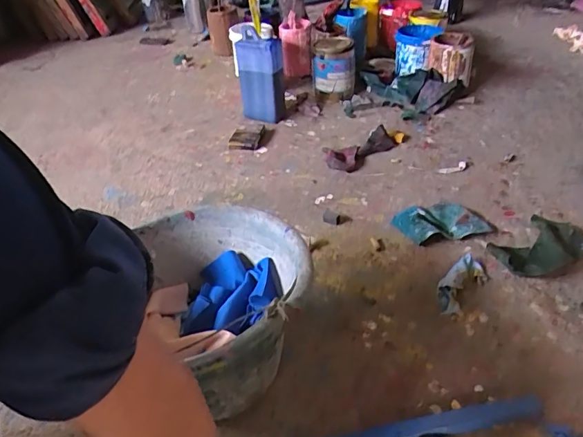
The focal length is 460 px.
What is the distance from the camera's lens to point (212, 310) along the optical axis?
550mm

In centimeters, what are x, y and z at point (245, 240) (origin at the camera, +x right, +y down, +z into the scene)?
(-5.9, 2.8, 59.9)

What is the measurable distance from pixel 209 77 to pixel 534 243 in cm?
105.5

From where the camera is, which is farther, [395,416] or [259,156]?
[259,156]

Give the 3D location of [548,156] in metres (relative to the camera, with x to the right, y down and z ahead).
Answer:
(0.532, -0.128, 0.957)

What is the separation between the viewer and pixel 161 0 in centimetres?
194.7

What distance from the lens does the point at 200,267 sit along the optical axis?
621mm

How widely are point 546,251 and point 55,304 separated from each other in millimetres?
691

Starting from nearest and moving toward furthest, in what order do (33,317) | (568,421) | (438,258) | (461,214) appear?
(33,317) < (568,421) < (438,258) < (461,214)

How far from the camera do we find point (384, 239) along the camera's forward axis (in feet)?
2.475

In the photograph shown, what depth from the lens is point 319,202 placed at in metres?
0.869

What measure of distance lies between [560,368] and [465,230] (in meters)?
0.261

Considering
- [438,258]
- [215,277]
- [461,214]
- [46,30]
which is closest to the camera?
[215,277]

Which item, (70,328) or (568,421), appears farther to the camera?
(568,421)

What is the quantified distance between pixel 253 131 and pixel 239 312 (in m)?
0.600

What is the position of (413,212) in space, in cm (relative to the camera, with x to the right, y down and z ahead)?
(20.6, -1.0, 78.2)

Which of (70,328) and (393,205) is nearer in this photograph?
(70,328)

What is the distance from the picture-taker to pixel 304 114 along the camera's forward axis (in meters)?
1.194

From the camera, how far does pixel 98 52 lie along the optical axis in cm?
168.2

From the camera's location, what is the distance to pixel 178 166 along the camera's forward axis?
1023 millimetres

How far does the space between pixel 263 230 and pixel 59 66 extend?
4.853 feet

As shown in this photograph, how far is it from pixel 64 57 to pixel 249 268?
4.979 ft

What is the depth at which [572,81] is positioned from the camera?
132.7 centimetres
